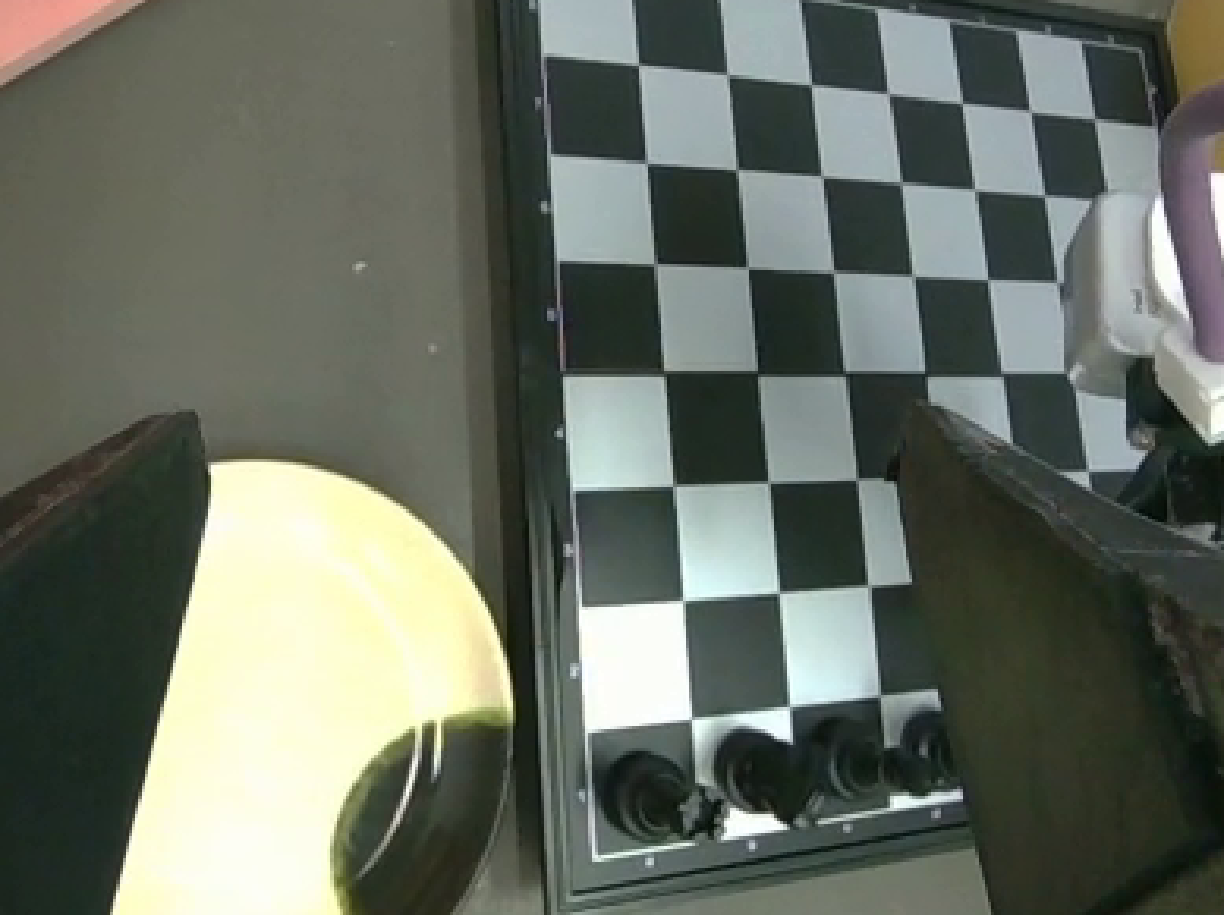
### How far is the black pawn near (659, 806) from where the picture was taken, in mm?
352 mm

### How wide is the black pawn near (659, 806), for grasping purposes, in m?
0.022 m

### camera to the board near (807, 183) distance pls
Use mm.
438 mm

